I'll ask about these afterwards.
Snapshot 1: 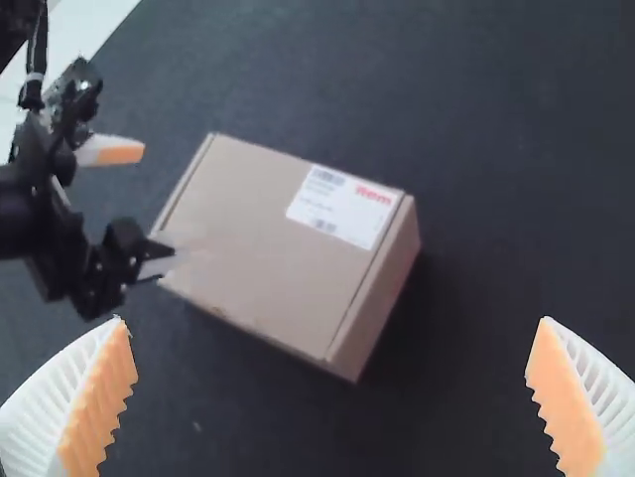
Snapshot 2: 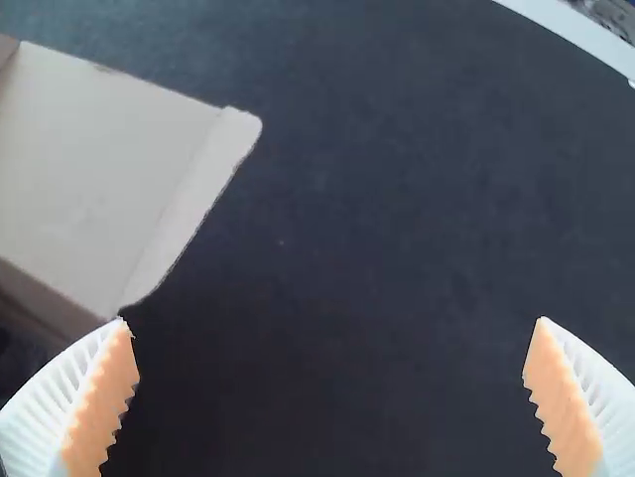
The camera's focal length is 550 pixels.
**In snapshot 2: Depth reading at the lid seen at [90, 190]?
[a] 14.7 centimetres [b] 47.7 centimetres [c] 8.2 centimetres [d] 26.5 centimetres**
[d]

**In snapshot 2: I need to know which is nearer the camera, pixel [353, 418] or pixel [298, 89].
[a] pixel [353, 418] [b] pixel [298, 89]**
[a]

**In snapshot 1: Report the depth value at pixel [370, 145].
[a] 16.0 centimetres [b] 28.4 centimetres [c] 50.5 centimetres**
[c]

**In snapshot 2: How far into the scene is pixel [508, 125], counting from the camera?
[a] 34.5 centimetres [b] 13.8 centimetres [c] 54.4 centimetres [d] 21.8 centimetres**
[c]

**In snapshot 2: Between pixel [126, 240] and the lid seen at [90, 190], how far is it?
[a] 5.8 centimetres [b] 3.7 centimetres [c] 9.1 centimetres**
[b]

